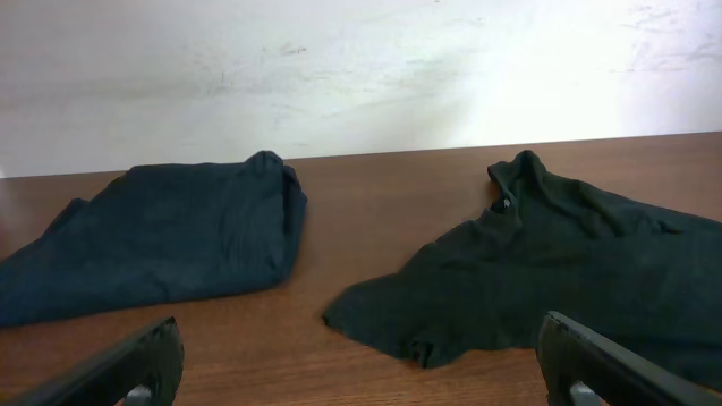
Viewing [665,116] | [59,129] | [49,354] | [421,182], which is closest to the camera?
[49,354]

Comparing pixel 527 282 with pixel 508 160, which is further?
pixel 508 160

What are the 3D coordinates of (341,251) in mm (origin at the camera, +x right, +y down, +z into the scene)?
(-21, 52, 399)

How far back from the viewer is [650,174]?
1.713 feet

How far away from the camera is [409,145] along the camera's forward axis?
2.051 ft

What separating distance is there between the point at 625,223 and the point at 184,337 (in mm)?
466

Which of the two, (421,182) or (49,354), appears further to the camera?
(421,182)

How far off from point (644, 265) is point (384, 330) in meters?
0.26

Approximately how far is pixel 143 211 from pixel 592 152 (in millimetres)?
654

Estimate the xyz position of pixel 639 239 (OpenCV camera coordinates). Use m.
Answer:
(0.297, 0.039, 0.387)

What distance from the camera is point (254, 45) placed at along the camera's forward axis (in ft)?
1.73

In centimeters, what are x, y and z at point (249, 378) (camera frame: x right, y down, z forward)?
(-8.2, 13.0, 27.2)

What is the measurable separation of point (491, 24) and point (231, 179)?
1.409ft

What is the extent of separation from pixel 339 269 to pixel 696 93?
2.253ft

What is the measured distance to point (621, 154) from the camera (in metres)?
0.58

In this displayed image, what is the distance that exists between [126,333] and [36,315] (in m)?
0.08

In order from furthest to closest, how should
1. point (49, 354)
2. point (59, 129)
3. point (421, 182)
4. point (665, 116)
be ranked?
point (665, 116)
point (59, 129)
point (421, 182)
point (49, 354)

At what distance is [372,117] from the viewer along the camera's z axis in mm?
594

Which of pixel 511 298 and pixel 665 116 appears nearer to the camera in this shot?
pixel 511 298

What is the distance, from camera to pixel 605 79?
59.2 cm

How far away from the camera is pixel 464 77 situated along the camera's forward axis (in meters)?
0.57

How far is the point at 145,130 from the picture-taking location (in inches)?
22.64

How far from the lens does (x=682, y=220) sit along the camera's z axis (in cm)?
41.3
